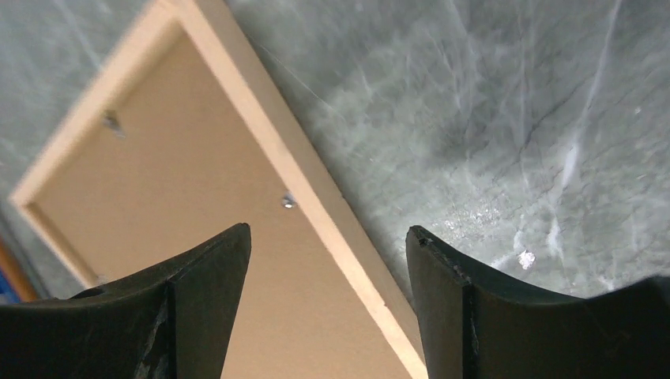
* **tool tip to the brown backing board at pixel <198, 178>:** 12.2 centimeters.
